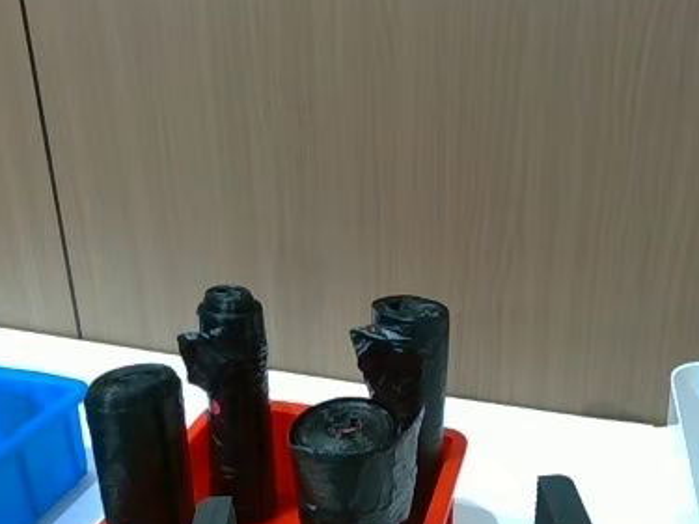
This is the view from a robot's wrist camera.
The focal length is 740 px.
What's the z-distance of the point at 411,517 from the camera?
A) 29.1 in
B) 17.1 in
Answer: B)
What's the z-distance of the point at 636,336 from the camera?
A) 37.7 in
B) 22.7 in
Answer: B)
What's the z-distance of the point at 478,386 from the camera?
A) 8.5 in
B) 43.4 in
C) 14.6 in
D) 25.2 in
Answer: D)
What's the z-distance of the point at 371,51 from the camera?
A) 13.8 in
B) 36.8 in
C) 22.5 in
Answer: C)
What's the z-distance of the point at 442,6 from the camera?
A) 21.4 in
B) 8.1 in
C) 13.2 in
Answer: A)
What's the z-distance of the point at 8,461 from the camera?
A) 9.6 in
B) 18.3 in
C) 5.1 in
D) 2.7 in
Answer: B)
